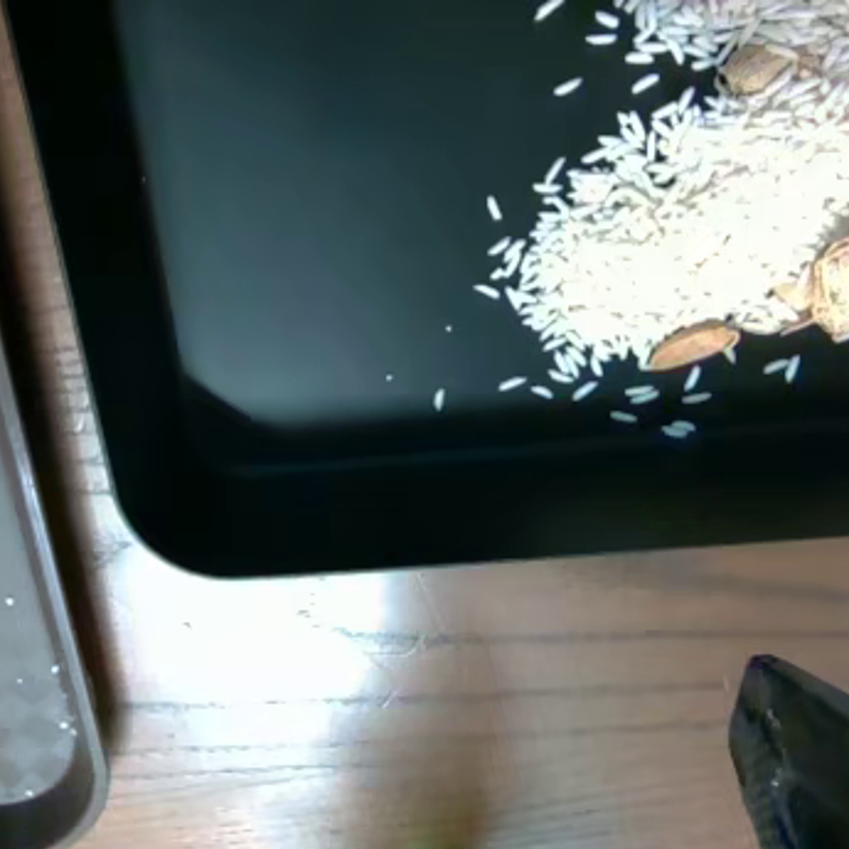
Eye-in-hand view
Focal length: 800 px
**Question for the scene: gripper goes 9 inches ahead in its facing direction — is the black tray at pixel (284, 139) still beyond it? Yes or no?**
No

**Am I supposed to move up or down in my camera frame to point at the black tray at pixel (284, 139)? Tell me briefly.**
Should be up.

**what sideways move puts the gripper in line with the black tray at pixel (284, 139)? Tell me briefly.**
Probably 0.4 inches left.

